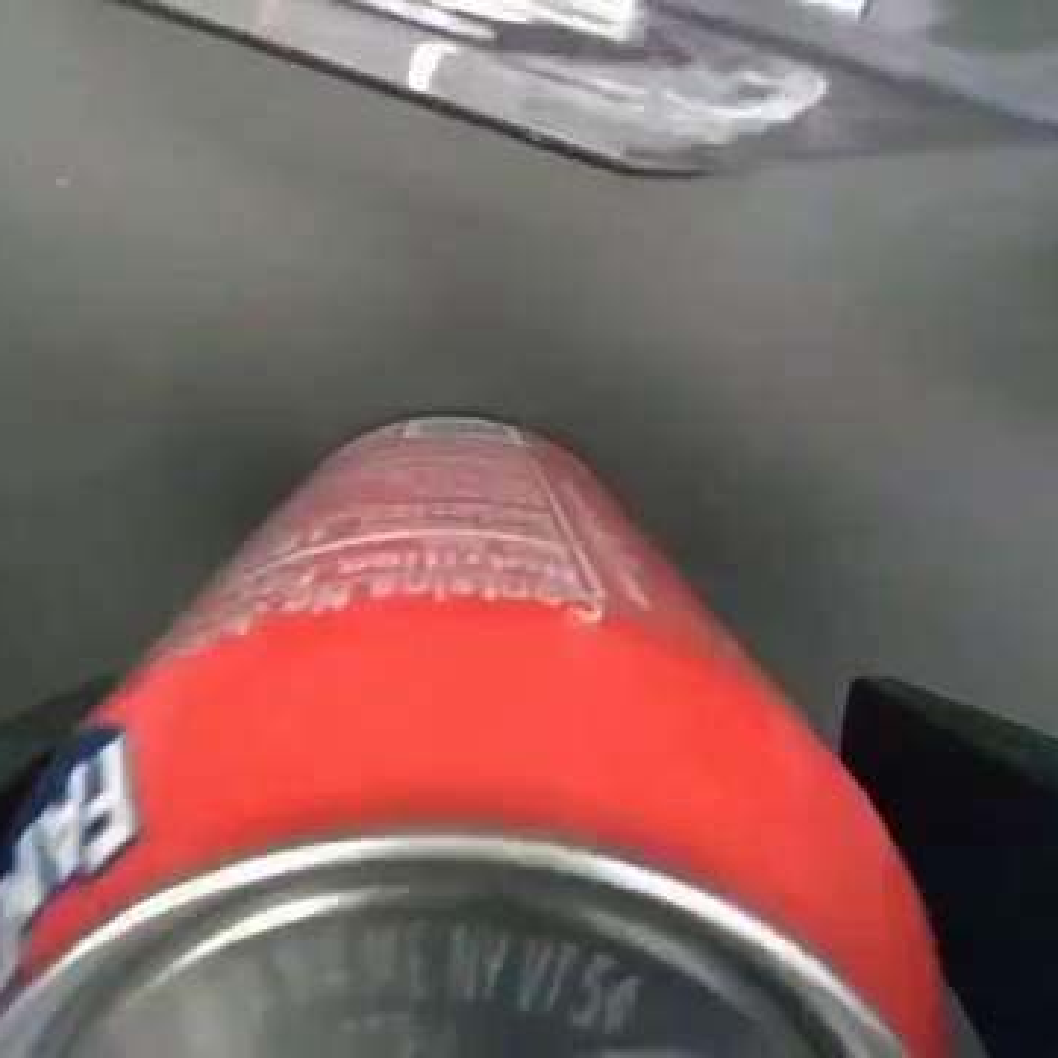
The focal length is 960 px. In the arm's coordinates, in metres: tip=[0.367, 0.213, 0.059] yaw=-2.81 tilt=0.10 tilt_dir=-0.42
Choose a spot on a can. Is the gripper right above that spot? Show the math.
Can: pixel (454, 677)
Going straight down, the gripper lands at: (500, 544)
Offset right in the image: about -0.004 m
Offset up in the image: about 0.025 m (measured in the arm's xy plane; from this camera angle, the point appears below the landing spot)
Image right, in the arm's axes = (cos(yaw), sin(yaw)) = (cos(-2.81), sin(-2.81)) = (-0.946, -0.326)
Image up, in the arm's axes = (-sin(yaw), cos(yaw)) = (0.326, -0.946)
Move = offset right * image right + offset up * image up = -0.004 * (-0.946, -0.326) + 0.025 * (0.326, -0.946) = (0.012, -0.022) m
Goal = tip + move = (0.367, 0.213) + (0.012, -0.022) = (0.379, 0.191) m
Distance to move = sqrt(0.012^2 + (-0.022)^2) = 0.025 m
Lined up (within 0.02 m)? 0.025 >= 0.02, so no
